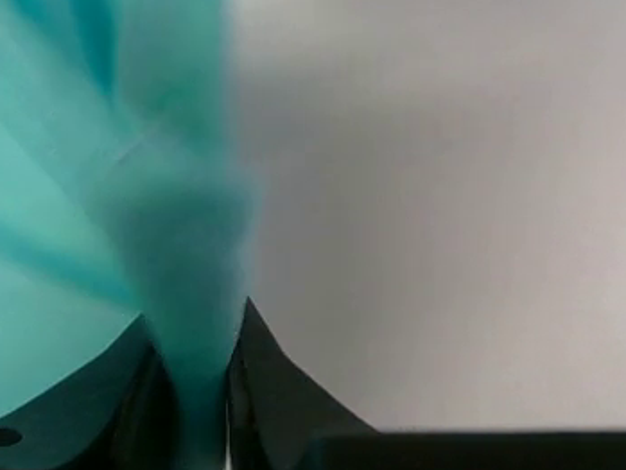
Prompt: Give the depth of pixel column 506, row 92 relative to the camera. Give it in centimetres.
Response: about 16.0 cm

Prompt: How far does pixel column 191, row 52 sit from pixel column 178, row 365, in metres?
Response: about 0.069 m

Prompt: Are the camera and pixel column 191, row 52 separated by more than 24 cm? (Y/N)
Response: N

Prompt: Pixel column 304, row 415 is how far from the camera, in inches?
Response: about 3.4 in

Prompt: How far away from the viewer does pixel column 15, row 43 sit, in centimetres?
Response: about 14.3 cm

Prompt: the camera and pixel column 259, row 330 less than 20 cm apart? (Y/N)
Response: Y

